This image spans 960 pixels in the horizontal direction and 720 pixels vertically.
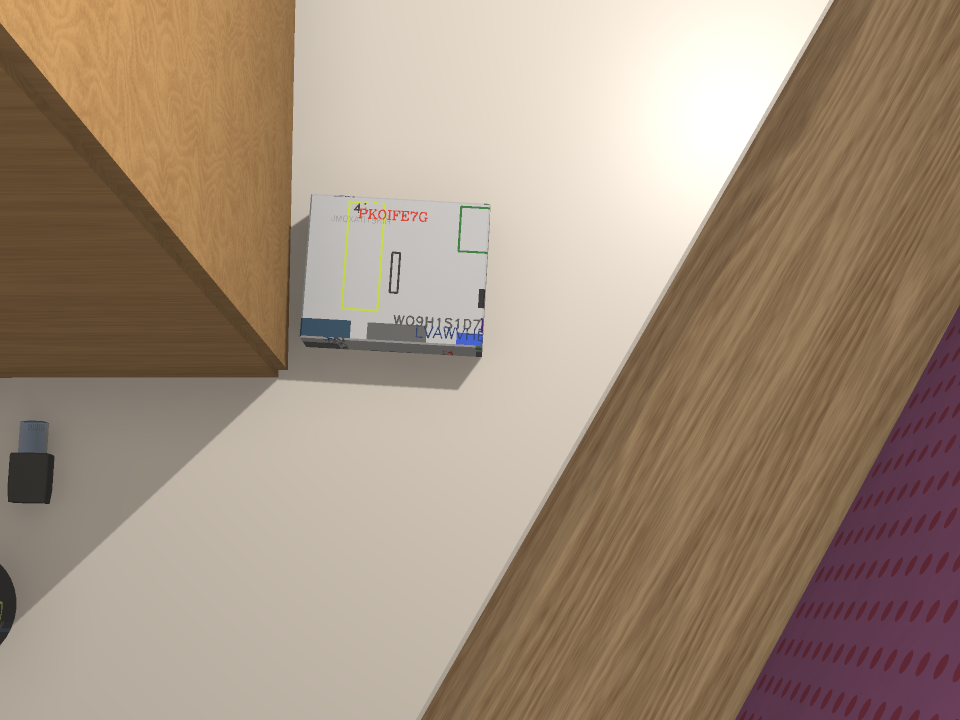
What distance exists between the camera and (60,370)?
68.8 centimetres

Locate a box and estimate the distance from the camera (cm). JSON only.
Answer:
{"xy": [395, 275], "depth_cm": 68.9}

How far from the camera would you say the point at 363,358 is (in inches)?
27.96

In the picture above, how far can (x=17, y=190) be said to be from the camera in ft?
1.284

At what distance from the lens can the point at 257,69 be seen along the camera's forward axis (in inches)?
24.24

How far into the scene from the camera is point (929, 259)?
1.483m

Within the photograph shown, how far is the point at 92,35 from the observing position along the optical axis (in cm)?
35.6

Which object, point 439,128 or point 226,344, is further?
point 439,128

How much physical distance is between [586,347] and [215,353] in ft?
0.583

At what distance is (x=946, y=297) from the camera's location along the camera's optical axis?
1.477 m

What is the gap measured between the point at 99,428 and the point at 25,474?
40 mm

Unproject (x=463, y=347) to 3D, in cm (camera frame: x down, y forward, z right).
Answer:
(-0.6, 68.6, -0.8)

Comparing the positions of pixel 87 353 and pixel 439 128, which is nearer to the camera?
pixel 87 353

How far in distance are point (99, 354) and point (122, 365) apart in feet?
0.098

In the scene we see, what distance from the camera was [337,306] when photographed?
2.252 feet

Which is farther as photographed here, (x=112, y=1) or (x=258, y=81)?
(x=258, y=81)

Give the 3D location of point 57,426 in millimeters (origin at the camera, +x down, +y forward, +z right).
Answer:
(31, 705, -199)

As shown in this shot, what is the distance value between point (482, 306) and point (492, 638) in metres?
0.793
